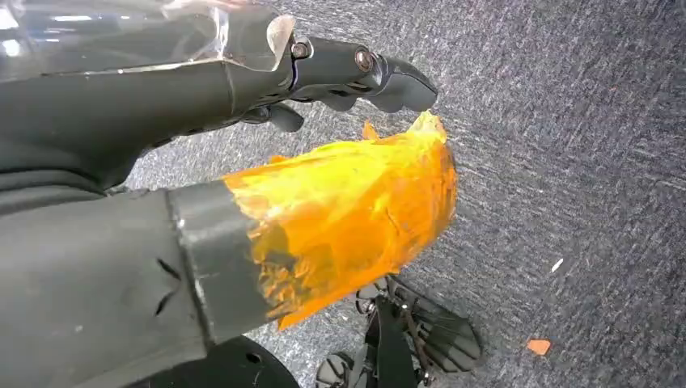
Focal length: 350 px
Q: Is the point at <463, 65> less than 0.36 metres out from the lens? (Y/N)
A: N
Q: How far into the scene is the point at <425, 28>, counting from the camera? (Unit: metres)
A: roughly 0.616 metres
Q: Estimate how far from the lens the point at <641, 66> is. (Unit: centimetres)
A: roughly 46.4 centimetres
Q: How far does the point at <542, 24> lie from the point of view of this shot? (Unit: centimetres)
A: roughly 52.6 centimetres
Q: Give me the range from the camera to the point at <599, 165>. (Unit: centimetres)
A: roughly 47.7 centimetres
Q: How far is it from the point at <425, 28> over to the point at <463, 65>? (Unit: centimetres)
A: roughly 10.4 centimetres
